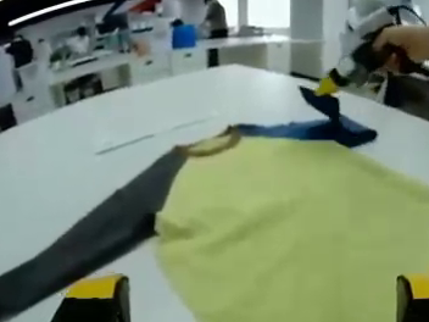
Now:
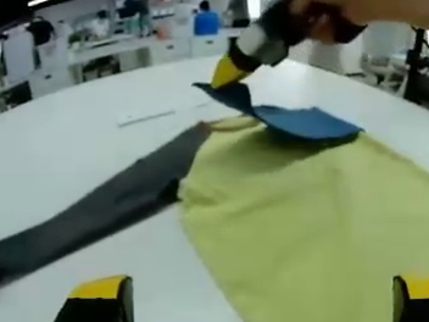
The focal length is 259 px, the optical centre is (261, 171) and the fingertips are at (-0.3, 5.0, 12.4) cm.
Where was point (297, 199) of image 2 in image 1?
[277, 223]
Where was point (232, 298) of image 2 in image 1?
out of view
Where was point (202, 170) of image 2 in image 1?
[179, 199]
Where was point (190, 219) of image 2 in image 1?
[166, 253]
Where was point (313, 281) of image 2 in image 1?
[292, 308]
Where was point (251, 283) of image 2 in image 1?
[230, 315]
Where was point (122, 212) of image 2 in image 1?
[100, 249]
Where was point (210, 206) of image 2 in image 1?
[187, 238]
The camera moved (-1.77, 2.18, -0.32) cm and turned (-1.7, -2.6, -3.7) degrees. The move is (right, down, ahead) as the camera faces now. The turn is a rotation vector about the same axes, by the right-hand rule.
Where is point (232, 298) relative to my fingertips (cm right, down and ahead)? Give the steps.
Same point in image 1: out of view, so can't triangulate
Depth by eye ≈ 19.6 cm
Right of the camera ≈ -2.5 cm
Down from the camera ≈ 10.5 cm
From the fingertips = (right, down, depth) - fingertips = (-2.5, 10.5, 19.6) - (-0.3, 5.0, 12.4) = (-2.2, 5.5, 7.2) cm
Would the fingertips close on that exact spot? no
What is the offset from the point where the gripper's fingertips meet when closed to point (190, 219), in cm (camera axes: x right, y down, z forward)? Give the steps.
Same point in image 1: (166, 253)
Lens distortion: too large to triangulate
Depth by eye ≈ 26.8 cm
Right of the camera ≈ -7.7 cm
Down from the camera ≈ 5.2 cm
From the fingertips = (right, down, depth) - fingertips = (-7.7, 5.2, 26.8) - (-0.3, 5.0, 12.4) = (-7.4, 0.2, 14.4) cm
Would the fingertips close on that exact spot? no
